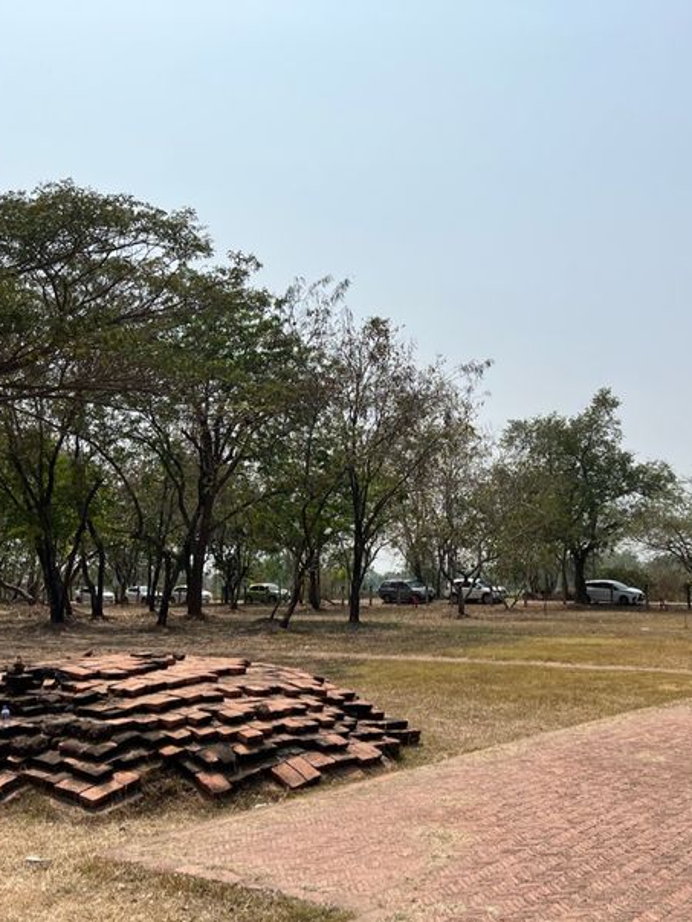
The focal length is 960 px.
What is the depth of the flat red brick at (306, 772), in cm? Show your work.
Opposite edges: (293, 757), (316, 782)
Real size ≈ 29.2 cm
Size in pixels = √((316 - 293)² + (782 - 757)²) = 34 px
Depth = focal length · real size / size in pixels = 960 · 29.2 / 34 = 824.5 cm
